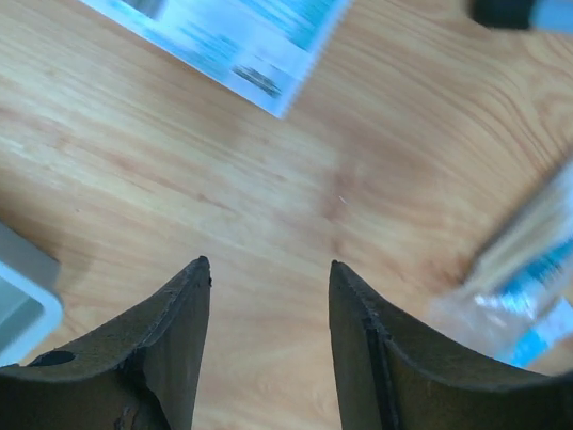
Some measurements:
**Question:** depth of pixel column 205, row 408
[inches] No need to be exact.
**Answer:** 11 inches

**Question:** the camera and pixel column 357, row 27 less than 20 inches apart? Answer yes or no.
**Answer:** yes

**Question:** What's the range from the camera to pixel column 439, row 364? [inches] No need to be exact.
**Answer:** 3 inches

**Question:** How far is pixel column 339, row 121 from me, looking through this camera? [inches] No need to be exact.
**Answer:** 9 inches

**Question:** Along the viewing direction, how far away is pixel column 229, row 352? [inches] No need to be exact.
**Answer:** 10 inches

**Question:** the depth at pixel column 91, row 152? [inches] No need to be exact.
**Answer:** 8 inches

